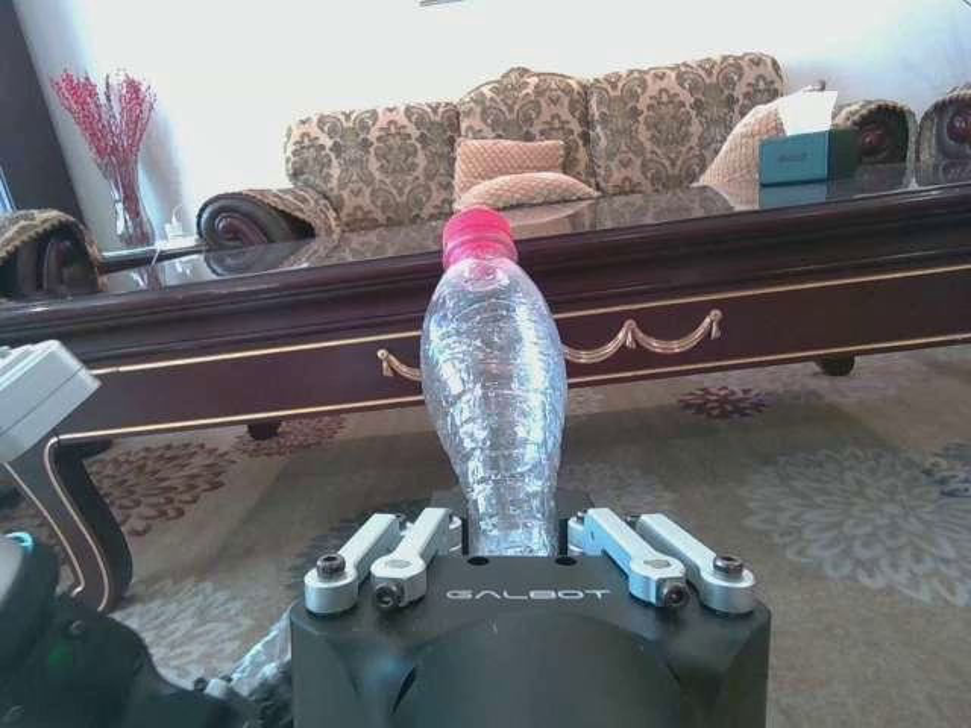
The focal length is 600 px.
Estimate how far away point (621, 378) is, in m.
0.814
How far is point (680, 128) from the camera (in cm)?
236.4
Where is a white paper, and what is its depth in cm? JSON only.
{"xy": [807, 109], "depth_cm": 105.9}
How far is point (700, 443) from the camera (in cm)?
126.5
